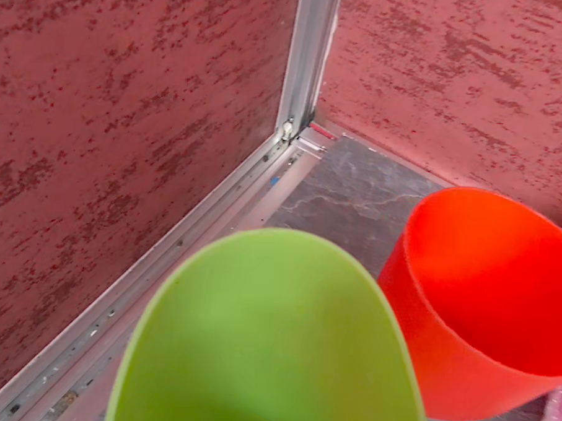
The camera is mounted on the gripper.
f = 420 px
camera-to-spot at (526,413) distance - 12 inches.
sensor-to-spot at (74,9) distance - 8 inches.
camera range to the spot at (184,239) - 16 inches.
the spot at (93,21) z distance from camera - 9 inches.
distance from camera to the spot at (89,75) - 9 inches.
